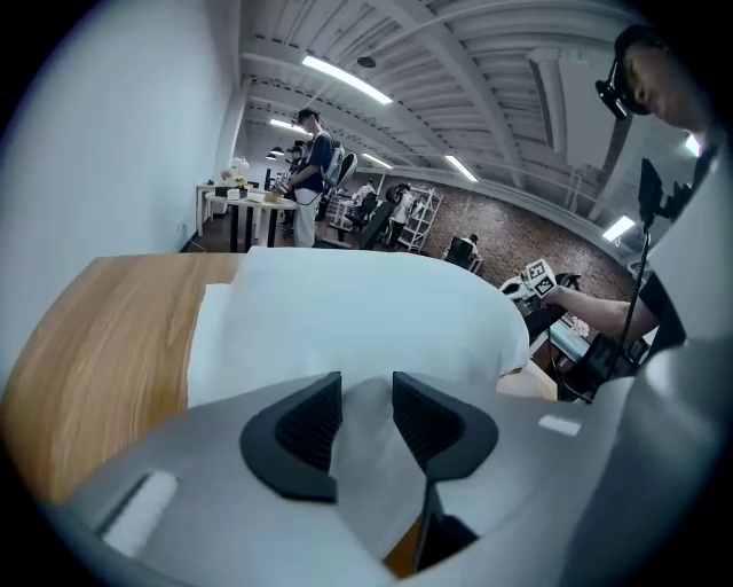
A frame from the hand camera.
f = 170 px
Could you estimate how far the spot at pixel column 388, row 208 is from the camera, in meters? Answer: In camera coordinates, the spot at pixel column 388, row 208 has a depth of 1.299 meters.
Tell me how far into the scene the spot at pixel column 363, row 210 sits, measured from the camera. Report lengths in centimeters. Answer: Along the camera's viewing axis, the spot at pixel column 363, row 210 is 396.9 centimeters out.
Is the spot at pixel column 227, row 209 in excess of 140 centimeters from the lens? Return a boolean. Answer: true
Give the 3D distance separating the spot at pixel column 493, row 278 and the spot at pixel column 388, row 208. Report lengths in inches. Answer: The segment joining the spot at pixel column 493, row 278 and the spot at pixel column 388, row 208 has a length of 149.1 inches.
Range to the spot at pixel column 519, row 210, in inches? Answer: From the viewpoint of this photo, the spot at pixel column 519, row 210 is 120.8 inches away.
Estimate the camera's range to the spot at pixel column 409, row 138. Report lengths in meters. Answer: From the viewpoint of this photo, the spot at pixel column 409, row 138 is 3.540 meters away.
